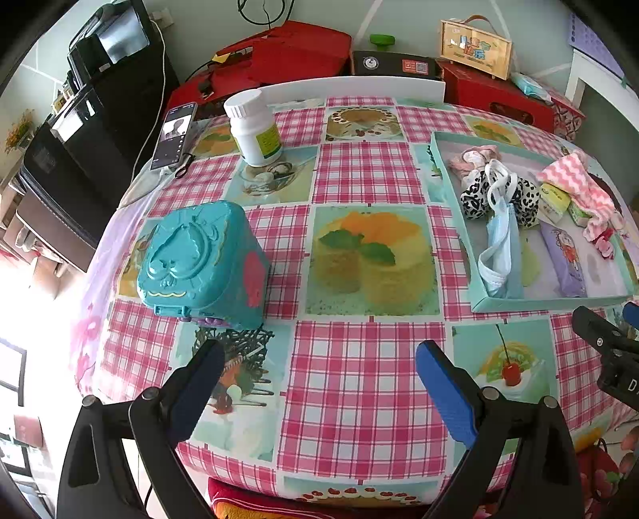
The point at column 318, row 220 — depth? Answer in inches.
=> 9.3
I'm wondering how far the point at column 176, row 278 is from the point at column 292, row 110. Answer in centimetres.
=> 38.2
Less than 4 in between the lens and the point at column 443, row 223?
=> no
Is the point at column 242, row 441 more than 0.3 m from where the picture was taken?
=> no
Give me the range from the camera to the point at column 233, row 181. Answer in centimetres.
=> 29.4
